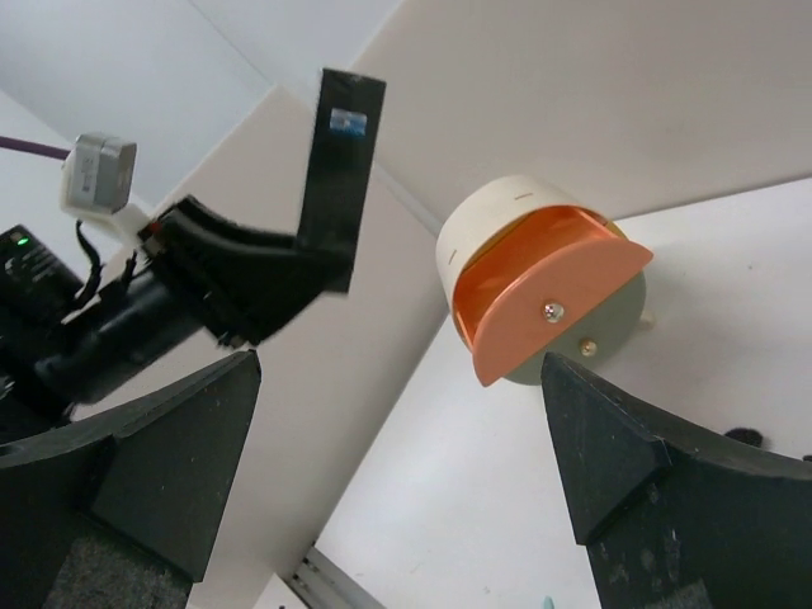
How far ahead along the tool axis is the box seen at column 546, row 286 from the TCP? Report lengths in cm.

23.9 centimeters

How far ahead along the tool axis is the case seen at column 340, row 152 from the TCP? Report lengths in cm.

20.1 centimeters

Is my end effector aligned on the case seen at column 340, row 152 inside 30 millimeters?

No

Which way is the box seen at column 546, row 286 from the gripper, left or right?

Right

